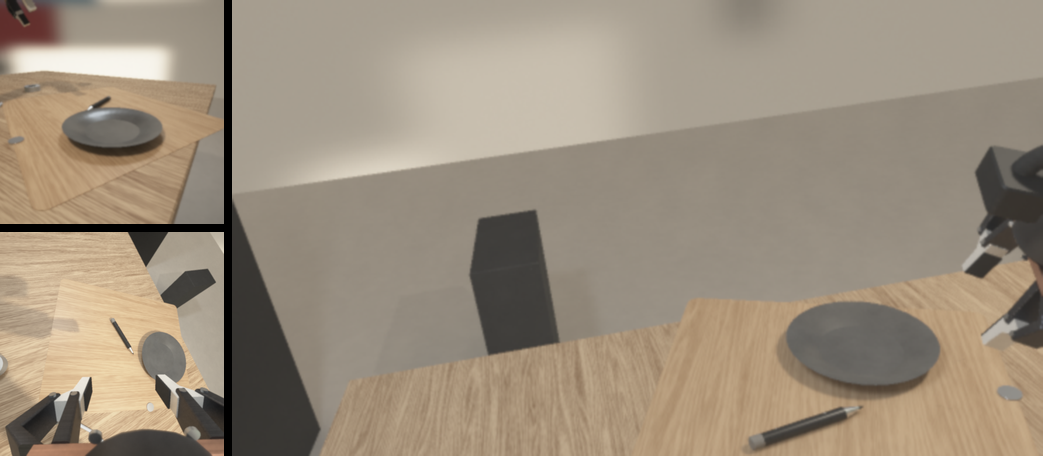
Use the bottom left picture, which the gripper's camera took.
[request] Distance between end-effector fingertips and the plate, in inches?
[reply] It measures 13.2 in.
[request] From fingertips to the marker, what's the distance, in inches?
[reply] Around 10.1 in, I'd say.
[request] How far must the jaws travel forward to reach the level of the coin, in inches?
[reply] Approximately 7.6 in.
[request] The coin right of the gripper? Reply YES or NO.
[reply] YES
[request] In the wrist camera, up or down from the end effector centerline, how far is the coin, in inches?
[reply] Jog 7.5 in down.
